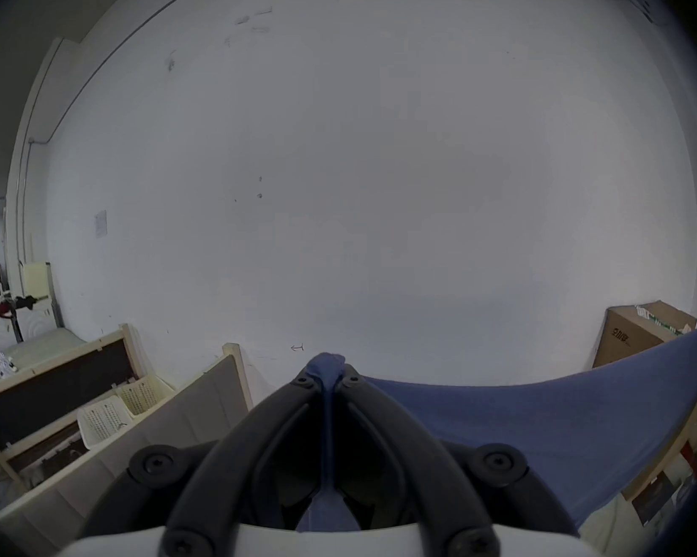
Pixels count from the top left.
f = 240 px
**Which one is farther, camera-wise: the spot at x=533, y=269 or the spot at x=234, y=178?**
The spot at x=234, y=178.

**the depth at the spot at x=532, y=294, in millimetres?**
~649 mm.

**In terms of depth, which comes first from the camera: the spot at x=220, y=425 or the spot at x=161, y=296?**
The spot at x=220, y=425.

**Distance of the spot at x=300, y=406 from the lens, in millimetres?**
~80 mm.

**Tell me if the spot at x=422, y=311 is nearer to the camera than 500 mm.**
No.

